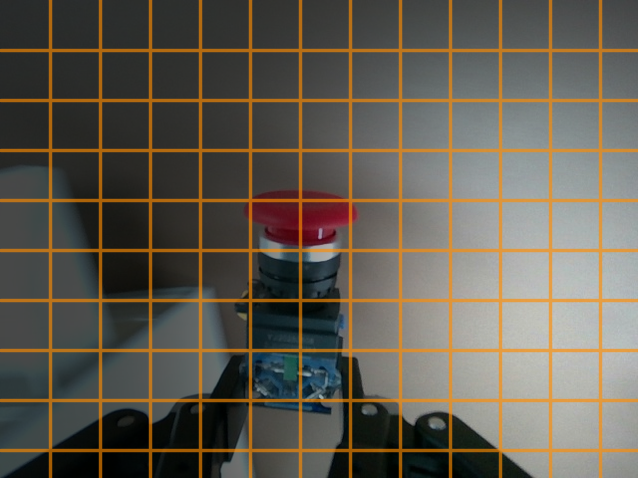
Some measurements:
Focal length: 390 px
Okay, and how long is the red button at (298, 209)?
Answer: It's 3.8 centimeters long.
